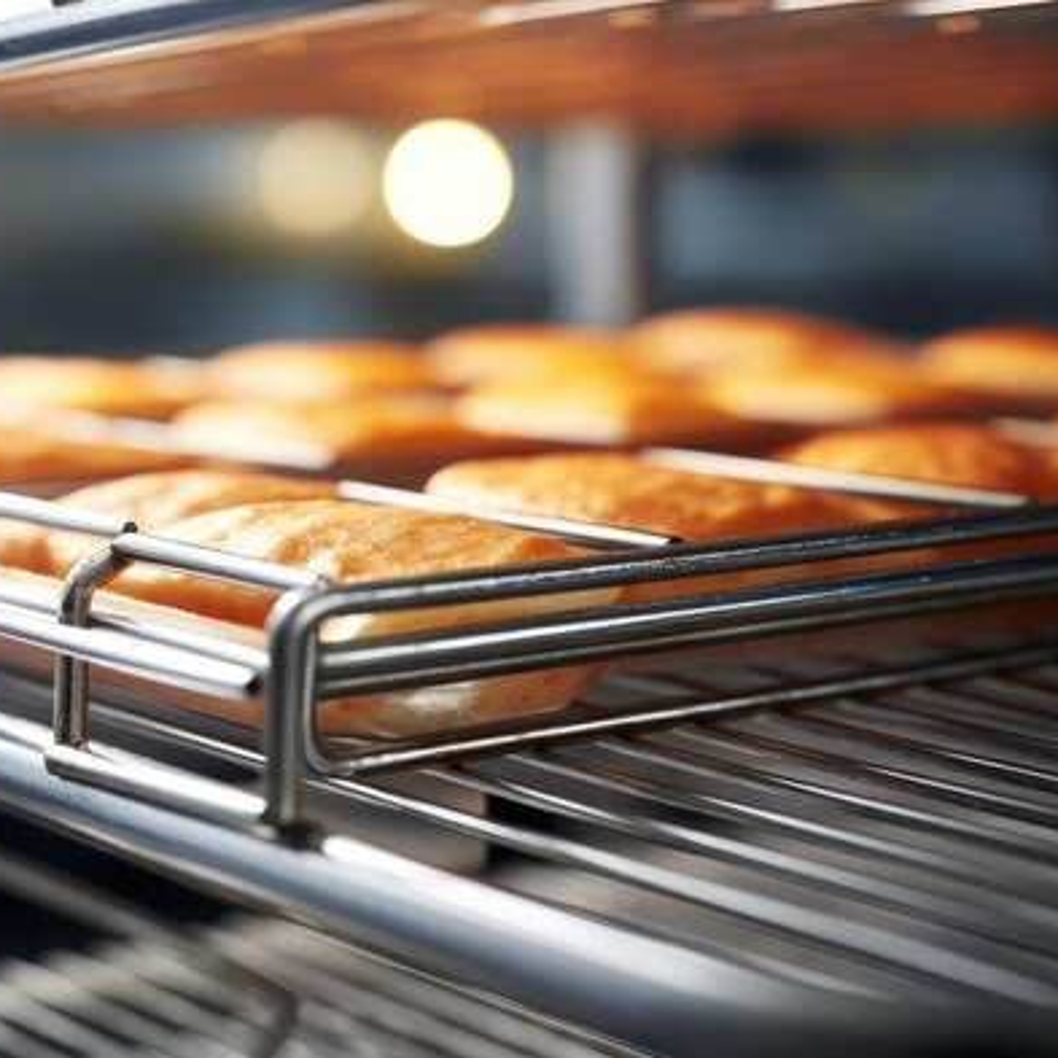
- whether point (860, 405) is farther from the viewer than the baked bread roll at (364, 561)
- Yes.
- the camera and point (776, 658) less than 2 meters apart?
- Yes.
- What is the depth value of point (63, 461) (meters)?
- About 0.898 meters.
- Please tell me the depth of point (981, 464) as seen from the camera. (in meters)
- About 0.842 meters.
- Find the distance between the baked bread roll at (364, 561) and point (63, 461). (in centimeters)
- About 19.4 centimeters.
